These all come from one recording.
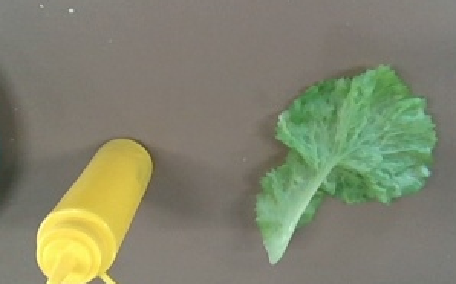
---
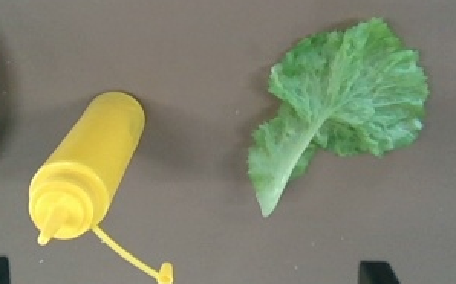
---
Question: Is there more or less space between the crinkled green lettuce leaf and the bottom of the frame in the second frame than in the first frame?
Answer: more

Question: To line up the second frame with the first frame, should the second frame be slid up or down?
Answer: down

